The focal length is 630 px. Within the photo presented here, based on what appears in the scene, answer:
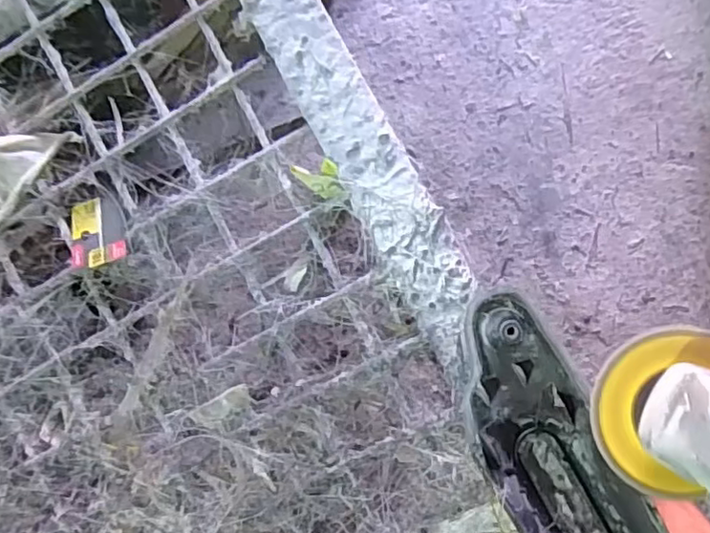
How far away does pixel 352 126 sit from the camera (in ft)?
1.433

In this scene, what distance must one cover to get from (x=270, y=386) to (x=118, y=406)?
12.0cm

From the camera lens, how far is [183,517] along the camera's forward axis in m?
0.467

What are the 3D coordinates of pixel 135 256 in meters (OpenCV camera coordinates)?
(-0.159, -0.005, 0.485)

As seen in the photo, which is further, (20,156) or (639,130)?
(639,130)

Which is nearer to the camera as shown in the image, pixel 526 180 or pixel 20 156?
pixel 20 156

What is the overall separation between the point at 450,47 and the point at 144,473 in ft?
3.540

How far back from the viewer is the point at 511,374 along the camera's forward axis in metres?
0.374

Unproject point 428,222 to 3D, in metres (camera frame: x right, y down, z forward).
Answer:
(0.050, -0.028, 0.420)

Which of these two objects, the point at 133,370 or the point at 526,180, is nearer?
the point at 133,370

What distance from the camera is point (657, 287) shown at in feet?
3.925

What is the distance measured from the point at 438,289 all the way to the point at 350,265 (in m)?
0.064

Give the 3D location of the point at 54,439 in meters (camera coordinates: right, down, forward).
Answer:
(-0.231, 0.137, 0.506)

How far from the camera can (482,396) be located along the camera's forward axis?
0.374 meters

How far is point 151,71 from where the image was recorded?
1.643ft

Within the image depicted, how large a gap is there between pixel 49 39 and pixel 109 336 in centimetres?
22.3

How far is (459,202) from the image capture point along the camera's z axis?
4.139 ft

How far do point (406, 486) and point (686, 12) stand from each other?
1.206 meters

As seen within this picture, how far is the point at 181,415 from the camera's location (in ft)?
1.541

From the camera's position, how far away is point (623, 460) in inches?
13.36

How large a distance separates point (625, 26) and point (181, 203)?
1.111 metres
